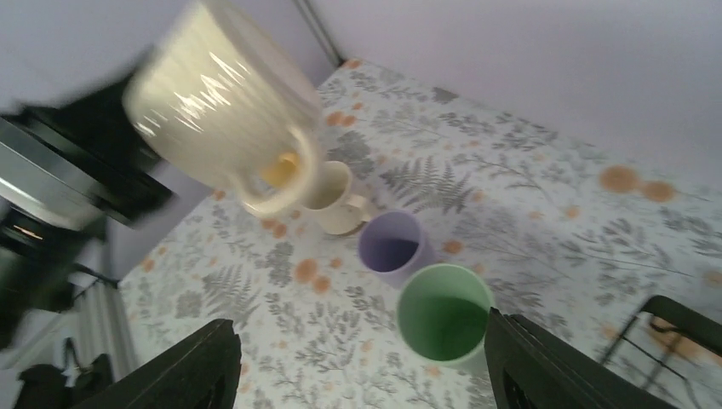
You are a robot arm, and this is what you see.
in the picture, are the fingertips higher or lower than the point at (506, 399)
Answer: In the picture, the fingertips appear higher than the point at (506, 399).
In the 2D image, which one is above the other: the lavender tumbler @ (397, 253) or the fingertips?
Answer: In the 2D image, the lavender tumbler @ (397, 253) is above the fingertips.
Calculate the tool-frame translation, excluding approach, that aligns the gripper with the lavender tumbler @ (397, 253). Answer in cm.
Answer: The sideways and vertical offset from the gripper's axis to the lavender tumbler @ (397, 253) is 3.3 cm right and 17.8 cm down.
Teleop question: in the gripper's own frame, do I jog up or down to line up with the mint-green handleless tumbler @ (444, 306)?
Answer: In the gripper frame, pointing straight at the mint-green handleless tumbler @ (444, 306) requires the gripper to move down.
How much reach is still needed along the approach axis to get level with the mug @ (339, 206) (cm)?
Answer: It's 38.7 cm.
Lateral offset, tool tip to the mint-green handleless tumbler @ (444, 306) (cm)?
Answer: Roughly 7.8 cm right for the mint-green handleless tumbler @ (444, 306).
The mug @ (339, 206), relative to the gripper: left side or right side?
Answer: Left.
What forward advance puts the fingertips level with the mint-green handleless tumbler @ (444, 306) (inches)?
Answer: It's 9.1 in.
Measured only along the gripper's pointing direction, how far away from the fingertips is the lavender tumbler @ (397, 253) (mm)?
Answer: Estimated 322 mm.
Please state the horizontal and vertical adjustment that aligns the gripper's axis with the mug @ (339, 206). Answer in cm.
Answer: In the gripper's own frame, pointing the fingers straight at the mug @ (339, 206) calls for a shift of 4.5 cm left and 14.5 cm down.
